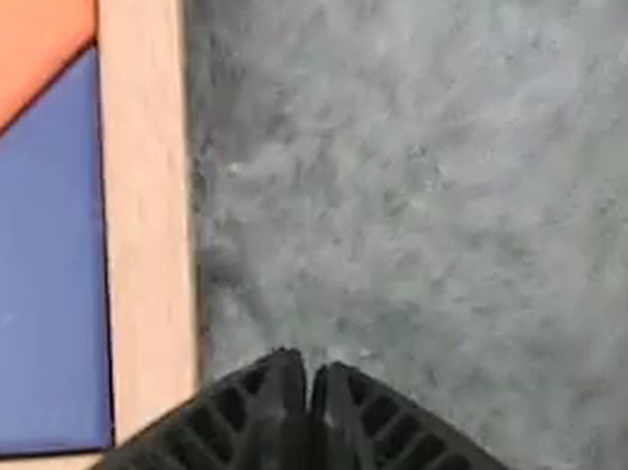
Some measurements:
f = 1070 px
the spot at (177,344) depth estimate: 13.7cm
depth of the spot at (356,349): 14.5cm
the spot at (8,48) range from camera: 13.4cm
the spot at (552,8) distance from viewpoint: 14.7cm
viewer distance to the spot at (399,297): 14.6cm
estimated depth of the spot at (297,294): 14.4cm
camera depth of the spot at (428,311): 14.7cm
